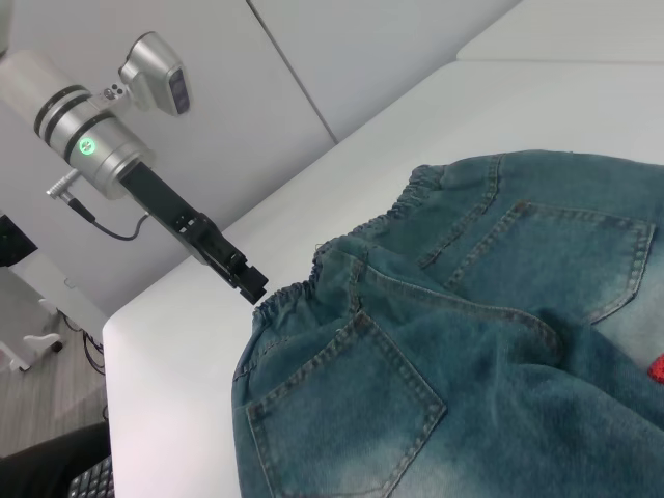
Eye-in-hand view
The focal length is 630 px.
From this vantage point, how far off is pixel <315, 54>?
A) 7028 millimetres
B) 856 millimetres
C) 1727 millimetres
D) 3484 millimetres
B) 856 millimetres
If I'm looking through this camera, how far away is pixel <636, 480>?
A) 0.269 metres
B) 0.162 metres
A) 0.269 metres
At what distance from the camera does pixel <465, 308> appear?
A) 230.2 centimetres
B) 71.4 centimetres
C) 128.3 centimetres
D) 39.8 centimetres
D) 39.8 centimetres
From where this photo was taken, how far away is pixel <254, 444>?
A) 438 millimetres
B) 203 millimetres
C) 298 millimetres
A) 438 millimetres
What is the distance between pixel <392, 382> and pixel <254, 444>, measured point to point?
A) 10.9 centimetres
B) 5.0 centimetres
A) 10.9 centimetres
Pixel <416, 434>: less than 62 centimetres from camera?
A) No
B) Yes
B) Yes
